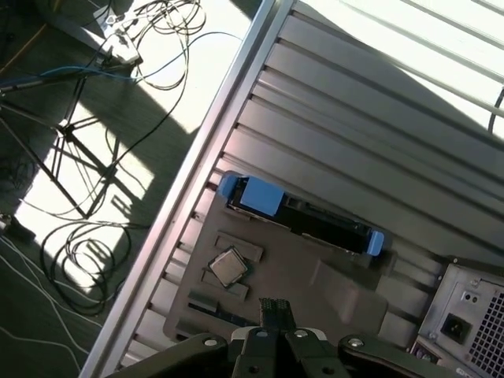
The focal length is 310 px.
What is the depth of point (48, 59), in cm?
119.4
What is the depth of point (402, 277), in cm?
37.5
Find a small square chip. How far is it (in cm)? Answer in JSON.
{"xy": [228, 267], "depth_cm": 35.2}
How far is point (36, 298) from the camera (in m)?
1.193
